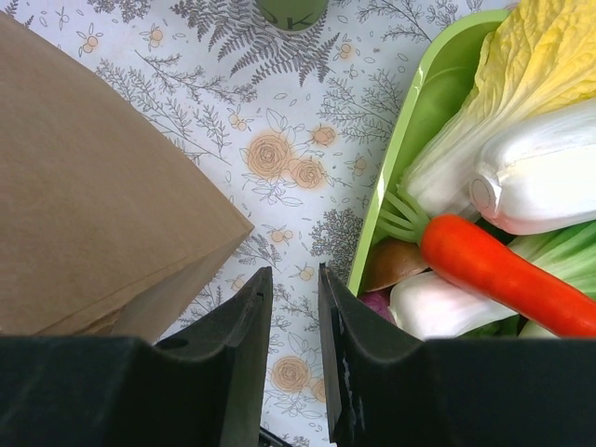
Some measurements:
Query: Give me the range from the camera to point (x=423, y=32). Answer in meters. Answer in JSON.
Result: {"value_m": 0.343}
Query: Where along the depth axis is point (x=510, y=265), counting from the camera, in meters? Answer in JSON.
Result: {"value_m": 0.215}
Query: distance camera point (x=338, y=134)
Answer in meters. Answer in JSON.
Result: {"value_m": 0.351}
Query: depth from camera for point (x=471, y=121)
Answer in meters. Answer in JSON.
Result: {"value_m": 0.280}
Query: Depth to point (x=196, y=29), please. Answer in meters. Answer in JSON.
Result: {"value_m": 0.341}
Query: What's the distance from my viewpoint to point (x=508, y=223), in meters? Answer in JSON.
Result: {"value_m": 0.224}
